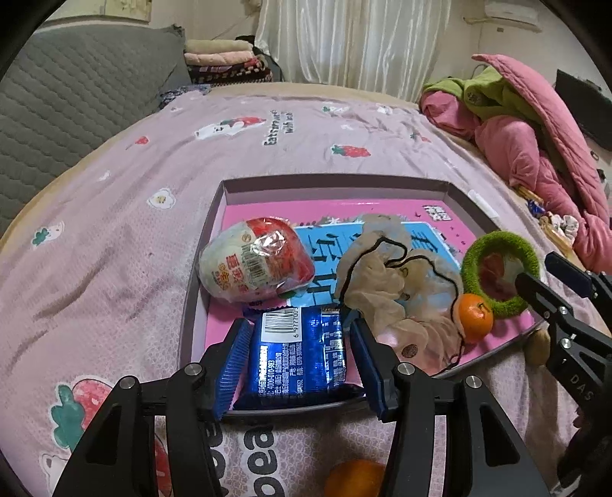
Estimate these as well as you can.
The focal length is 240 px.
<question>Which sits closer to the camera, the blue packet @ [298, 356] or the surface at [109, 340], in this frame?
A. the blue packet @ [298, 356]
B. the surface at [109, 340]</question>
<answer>A. the blue packet @ [298, 356]</answer>
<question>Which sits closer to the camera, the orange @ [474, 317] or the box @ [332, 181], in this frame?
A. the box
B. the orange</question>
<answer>B. the orange</answer>
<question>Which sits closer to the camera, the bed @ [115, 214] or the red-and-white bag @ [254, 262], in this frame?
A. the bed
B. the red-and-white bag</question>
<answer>B. the red-and-white bag</answer>
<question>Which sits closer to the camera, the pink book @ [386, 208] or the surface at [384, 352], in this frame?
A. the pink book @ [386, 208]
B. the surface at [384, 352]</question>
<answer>B. the surface at [384, 352]</answer>
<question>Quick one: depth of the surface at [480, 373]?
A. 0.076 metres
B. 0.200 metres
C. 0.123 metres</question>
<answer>C. 0.123 metres</answer>
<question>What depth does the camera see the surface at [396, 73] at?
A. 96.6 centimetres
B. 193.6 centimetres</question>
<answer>B. 193.6 centimetres</answer>
